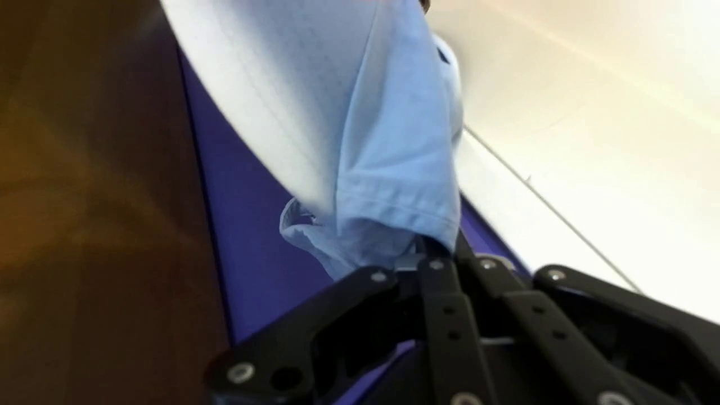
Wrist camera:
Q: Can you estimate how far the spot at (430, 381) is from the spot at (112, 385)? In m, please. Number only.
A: 0.334
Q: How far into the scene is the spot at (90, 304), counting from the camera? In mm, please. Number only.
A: 353
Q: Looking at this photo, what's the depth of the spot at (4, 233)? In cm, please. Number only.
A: 34.6
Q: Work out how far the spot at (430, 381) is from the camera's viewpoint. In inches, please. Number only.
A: 3.0
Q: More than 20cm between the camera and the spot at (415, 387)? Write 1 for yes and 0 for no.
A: 0
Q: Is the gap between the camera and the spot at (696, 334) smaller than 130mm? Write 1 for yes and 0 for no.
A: 1
